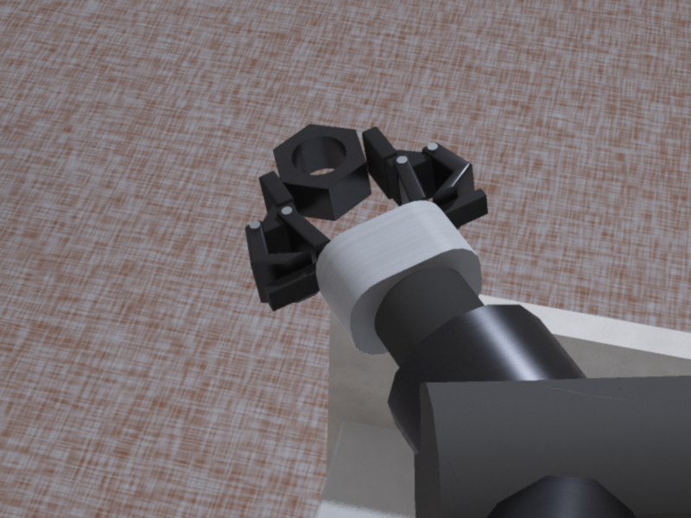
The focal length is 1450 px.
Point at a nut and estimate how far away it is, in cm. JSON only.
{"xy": [320, 154], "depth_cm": 66.0}
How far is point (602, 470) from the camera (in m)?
0.478
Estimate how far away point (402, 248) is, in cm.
58.2
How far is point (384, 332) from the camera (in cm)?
57.5
